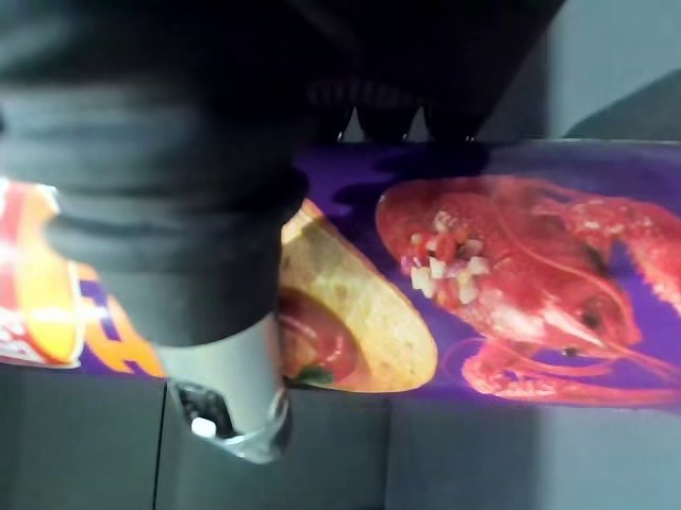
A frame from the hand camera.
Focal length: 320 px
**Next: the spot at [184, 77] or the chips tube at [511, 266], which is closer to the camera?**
the spot at [184, 77]

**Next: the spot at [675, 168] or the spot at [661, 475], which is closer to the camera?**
the spot at [675, 168]

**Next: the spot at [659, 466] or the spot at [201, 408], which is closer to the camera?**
the spot at [201, 408]

